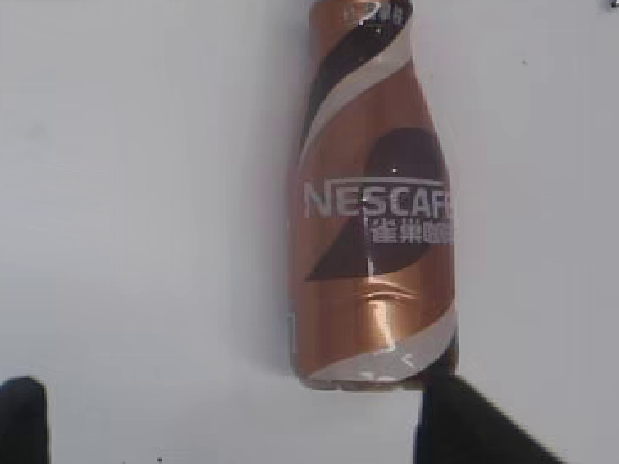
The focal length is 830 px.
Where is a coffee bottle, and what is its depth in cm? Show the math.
Location: (370, 186)
Opposite edges: (295, 158), (442, 153)
Size in pixels = √((442 − 295)² + (158 − 153)²) = 147 px
Real size ≈ 4.9 cm
Distance = focal length × real size / size in pixels = 830 × 4.9 / 147 = 27.7 cm
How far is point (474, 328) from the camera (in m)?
0.33
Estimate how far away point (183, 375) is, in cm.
30.9
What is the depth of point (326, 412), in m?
0.32
